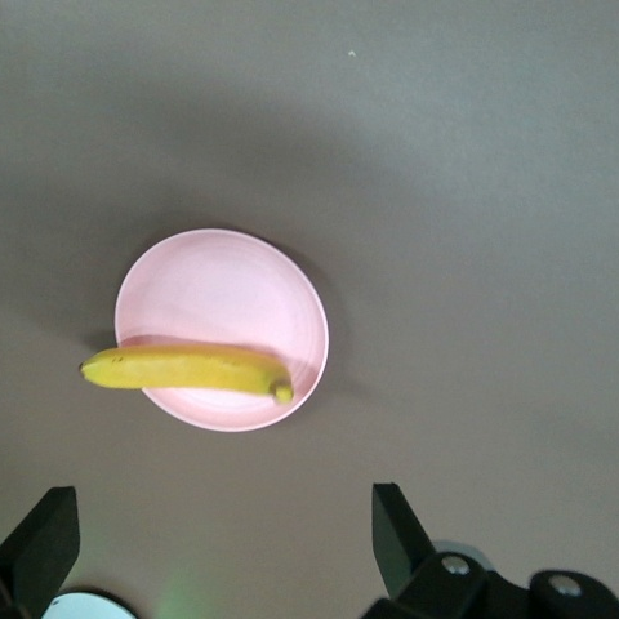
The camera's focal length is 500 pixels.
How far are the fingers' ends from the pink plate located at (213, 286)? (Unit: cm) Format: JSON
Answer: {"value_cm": 29.6}
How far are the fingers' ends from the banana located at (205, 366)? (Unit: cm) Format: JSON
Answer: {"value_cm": 27.7}
